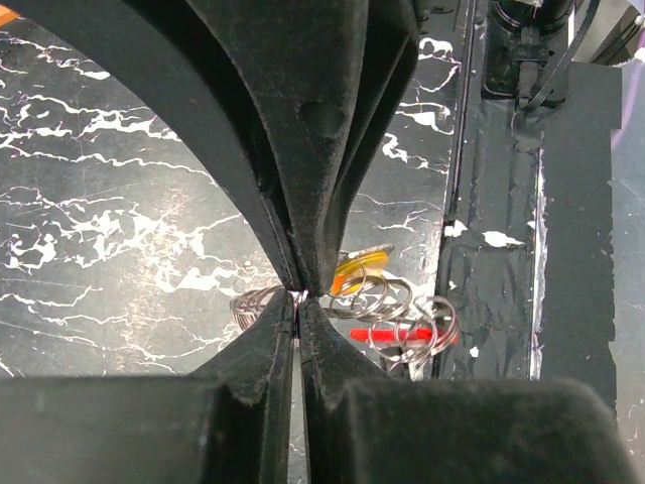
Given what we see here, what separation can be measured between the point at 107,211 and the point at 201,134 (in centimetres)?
32.1

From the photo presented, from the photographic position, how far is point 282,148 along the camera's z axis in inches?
3.24

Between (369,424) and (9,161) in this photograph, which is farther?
(9,161)

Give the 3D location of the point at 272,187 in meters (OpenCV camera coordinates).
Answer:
(-0.011, -0.012, 0.097)

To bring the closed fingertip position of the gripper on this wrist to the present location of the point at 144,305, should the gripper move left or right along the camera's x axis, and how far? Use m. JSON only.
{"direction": "left", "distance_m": 0.130}

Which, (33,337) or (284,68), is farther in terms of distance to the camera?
(33,337)

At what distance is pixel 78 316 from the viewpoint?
33.2 centimetres

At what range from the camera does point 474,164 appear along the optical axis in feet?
1.208

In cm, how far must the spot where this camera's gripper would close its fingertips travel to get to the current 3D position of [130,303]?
23.5

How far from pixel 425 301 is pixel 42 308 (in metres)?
0.300

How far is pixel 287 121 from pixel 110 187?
346 millimetres

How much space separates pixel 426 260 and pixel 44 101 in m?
0.383

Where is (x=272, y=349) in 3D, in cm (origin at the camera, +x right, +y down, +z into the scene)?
(-1.0, 2.2, 8.9)

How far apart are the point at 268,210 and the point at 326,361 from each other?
38mm

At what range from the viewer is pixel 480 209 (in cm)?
35.5

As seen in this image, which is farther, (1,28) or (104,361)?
(1,28)

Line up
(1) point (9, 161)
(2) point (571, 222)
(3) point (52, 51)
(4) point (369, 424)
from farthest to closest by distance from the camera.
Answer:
1. (3) point (52, 51)
2. (1) point (9, 161)
3. (2) point (571, 222)
4. (4) point (369, 424)

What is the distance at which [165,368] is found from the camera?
0.317 m

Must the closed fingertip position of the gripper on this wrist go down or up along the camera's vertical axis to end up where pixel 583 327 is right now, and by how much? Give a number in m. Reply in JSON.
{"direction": "down", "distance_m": 0.042}

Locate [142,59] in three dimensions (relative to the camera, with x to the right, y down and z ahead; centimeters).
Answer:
(-2.8, -2.8, 6.6)

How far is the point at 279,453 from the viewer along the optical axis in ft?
0.200

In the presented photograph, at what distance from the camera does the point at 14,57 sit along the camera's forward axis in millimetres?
423

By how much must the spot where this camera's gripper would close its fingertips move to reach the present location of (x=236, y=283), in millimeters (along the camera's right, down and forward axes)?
(-58, 13, 188)

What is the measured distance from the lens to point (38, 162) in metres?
0.381

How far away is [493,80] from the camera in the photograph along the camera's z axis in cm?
38.8

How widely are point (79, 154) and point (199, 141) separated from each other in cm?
35.8

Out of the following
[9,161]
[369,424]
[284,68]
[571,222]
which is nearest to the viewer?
[369,424]
